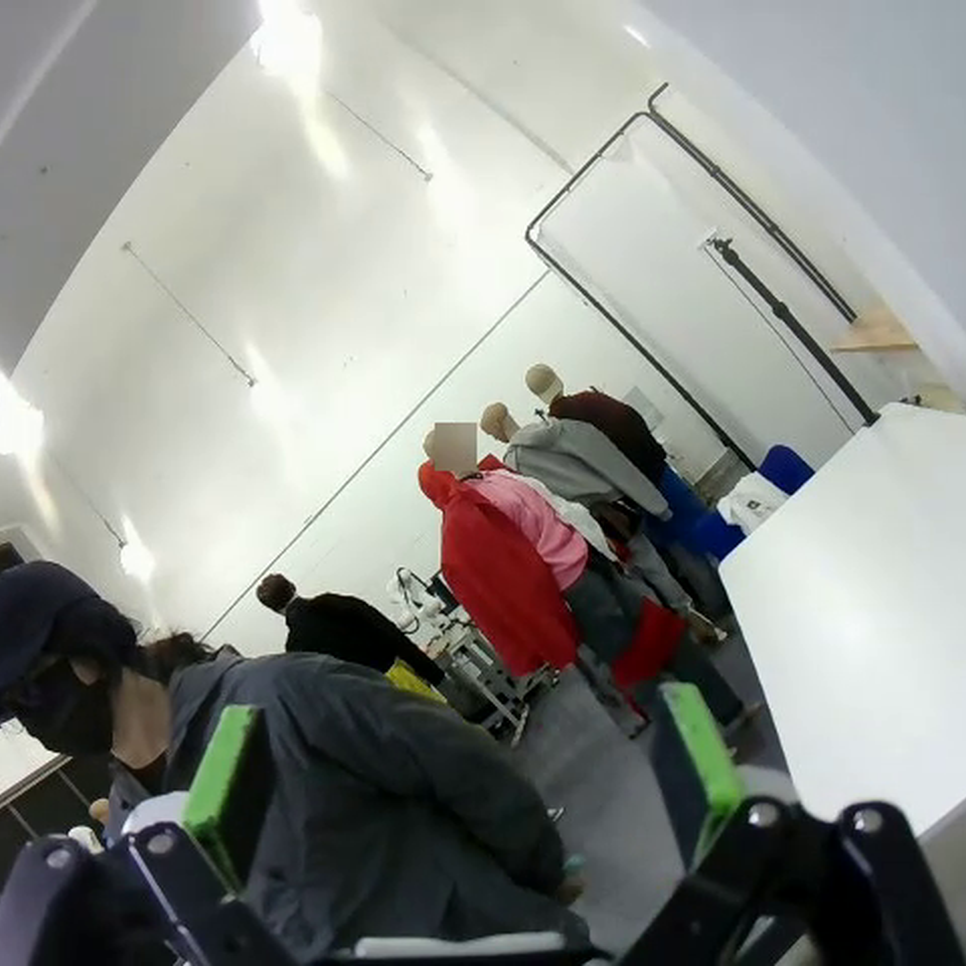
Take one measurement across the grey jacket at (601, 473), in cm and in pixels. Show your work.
Real size ≈ 77.2 cm
Opposite edges: (517, 431), (667, 506)
Size in pixels = √((667 - 517)² + (506 - 431)²) = 168 px
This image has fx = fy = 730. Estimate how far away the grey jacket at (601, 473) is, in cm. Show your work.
Distance = focal length × real size / size in pixels = 730 × 77.2 / 168 = 335.5 cm
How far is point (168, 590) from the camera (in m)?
6.147
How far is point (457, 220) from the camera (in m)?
5.054
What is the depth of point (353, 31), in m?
4.790
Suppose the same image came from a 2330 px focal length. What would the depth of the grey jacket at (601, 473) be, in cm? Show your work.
Distance = focal length × real size / size in pixels = 2330 × 77.2 / 168 = 1070.7 cm
